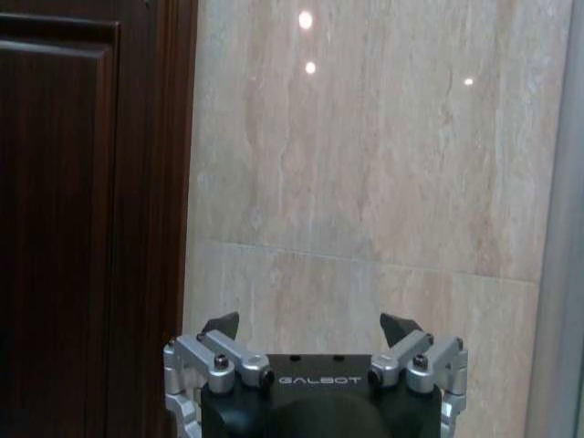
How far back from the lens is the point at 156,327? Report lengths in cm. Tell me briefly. The z-distance from the camera to the point at 156,327 is 41.9cm.
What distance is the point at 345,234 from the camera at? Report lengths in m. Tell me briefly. The range from the camera to the point at 345,234 is 0.416m.
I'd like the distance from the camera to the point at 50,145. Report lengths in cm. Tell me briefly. The range from the camera to the point at 50,145 is 55.1cm.
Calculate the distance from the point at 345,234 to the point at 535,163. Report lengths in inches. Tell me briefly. The segment joining the point at 345,234 and the point at 535,163 has a length of 10.4in.
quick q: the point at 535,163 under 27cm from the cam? no
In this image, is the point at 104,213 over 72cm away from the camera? no
